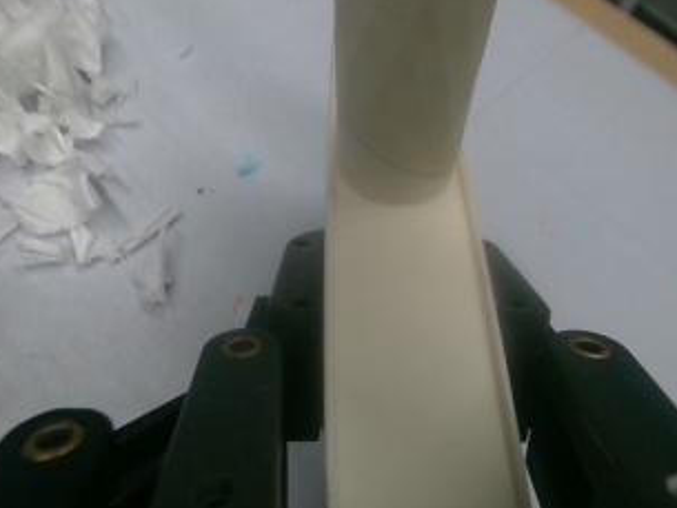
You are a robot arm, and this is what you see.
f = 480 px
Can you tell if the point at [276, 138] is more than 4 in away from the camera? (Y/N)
Y.

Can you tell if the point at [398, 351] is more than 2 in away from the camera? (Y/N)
Y.

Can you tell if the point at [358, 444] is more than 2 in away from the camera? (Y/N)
Y.

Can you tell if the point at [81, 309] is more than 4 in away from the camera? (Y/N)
Y.

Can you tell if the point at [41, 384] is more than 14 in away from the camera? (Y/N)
N.

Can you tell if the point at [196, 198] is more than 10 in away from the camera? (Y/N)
N.

